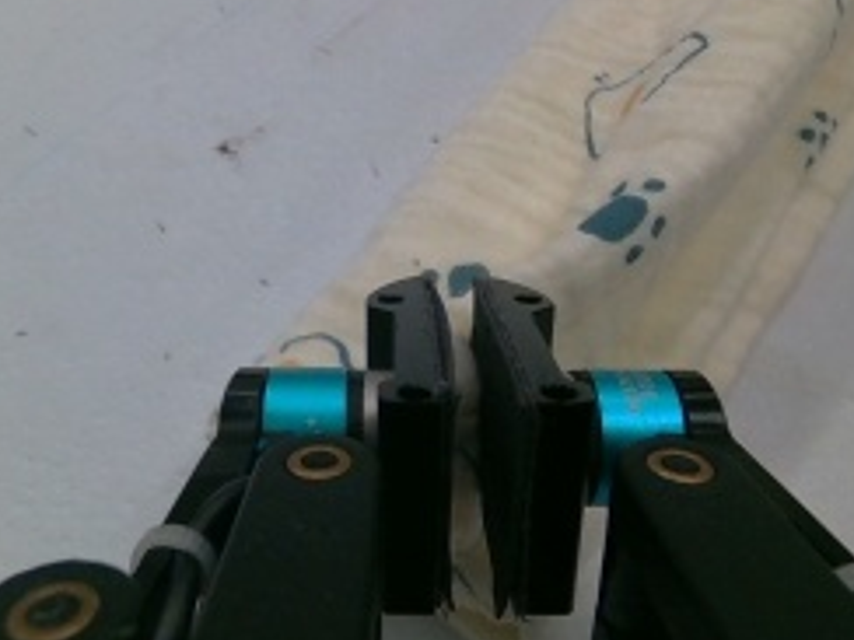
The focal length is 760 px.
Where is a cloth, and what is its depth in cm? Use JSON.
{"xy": [638, 180], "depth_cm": 12.5}
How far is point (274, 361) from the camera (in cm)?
14.6
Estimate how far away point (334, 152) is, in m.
0.187
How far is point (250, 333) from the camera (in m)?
0.161
